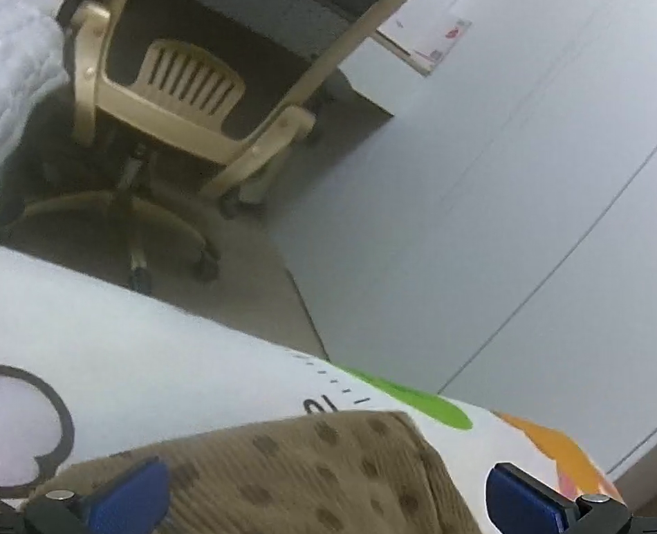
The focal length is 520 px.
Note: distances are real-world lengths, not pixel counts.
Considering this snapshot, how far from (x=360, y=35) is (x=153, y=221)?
67.1cm

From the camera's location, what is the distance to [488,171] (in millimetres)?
1168

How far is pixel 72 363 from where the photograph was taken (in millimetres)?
182

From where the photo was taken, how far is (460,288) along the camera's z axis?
1.127m

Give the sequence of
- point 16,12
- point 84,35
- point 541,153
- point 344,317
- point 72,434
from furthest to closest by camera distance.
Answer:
point 344,317, point 541,153, point 84,35, point 16,12, point 72,434

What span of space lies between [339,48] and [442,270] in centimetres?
55.8

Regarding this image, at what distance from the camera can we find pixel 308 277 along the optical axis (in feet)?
5.275

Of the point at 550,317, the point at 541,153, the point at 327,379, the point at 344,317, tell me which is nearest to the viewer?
the point at 327,379

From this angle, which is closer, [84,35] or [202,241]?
[84,35]

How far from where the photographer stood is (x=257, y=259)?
1652mm

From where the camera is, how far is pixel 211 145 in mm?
901

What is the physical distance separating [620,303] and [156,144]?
2.885ft

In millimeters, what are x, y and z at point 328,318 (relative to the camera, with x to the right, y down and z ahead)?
(1, 146, 1470)

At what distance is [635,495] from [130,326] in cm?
109.0

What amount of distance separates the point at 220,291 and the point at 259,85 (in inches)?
24.35

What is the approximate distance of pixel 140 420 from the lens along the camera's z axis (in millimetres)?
182

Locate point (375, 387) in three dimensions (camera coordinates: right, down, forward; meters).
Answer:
(0.031, 0.078, 0.329)

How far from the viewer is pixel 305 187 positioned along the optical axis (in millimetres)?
1784

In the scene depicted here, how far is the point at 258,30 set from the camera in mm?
871

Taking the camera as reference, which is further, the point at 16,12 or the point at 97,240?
the point at 97,240

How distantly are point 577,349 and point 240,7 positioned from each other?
2.827ft

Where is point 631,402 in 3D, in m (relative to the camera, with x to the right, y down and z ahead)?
(0.515, 0.213, 0.745)
